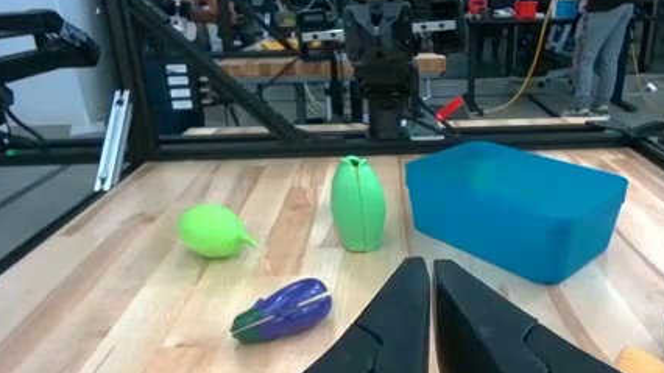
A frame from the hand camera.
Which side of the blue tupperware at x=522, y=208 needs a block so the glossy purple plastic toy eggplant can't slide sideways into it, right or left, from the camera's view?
left

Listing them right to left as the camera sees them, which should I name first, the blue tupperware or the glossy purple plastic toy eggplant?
the blue tupperware

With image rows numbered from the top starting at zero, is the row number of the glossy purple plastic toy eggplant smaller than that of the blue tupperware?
no

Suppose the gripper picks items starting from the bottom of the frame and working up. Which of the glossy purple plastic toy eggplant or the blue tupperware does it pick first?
the glossy purple plastic toy eggplant

